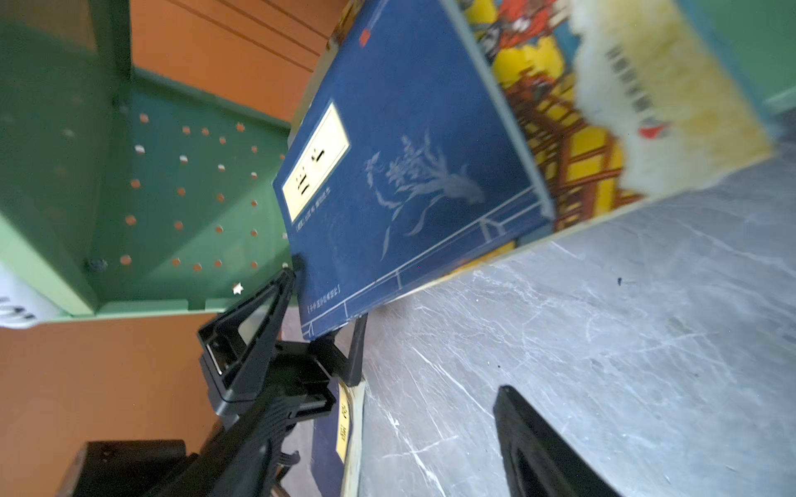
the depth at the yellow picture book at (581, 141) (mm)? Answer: approximately 90 mm
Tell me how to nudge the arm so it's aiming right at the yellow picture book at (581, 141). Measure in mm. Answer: 61 mm right; 75 mm up
